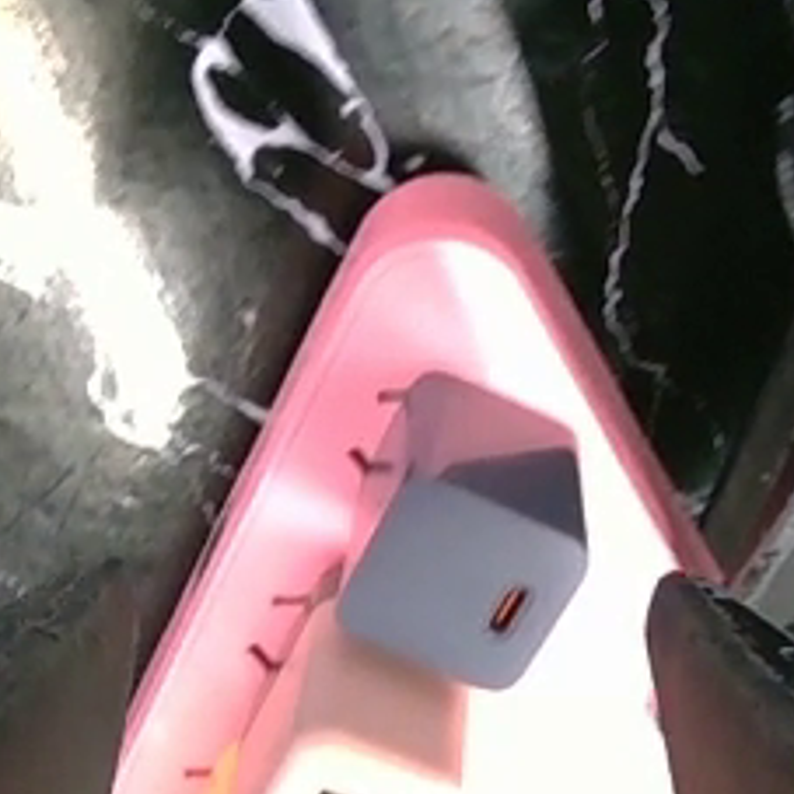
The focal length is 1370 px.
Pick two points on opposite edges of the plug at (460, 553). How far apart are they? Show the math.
True size ≈ 4.0 cm
Opposite edges: (415, 659), (524, 409)
Apparent size = √((524 − 415)² + (659 − 409)²) = 273 px
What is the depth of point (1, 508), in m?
0.254
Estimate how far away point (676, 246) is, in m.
0.245
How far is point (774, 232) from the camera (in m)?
0.246
